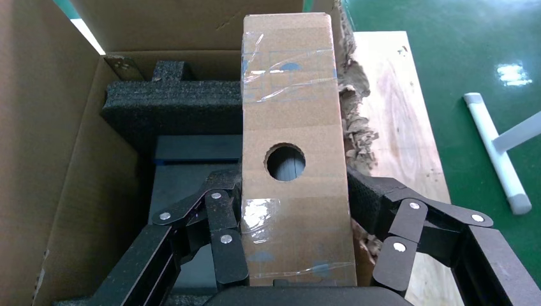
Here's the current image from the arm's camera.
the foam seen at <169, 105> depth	38 cm
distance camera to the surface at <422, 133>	127 cm
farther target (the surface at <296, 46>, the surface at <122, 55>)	The surface at <122, 55>
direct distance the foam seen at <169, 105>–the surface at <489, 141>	155 cm
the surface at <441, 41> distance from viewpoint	161 cm
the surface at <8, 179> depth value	25 cm
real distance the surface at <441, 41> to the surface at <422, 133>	73 cm
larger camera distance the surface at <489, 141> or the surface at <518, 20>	The surface at <518, 20>
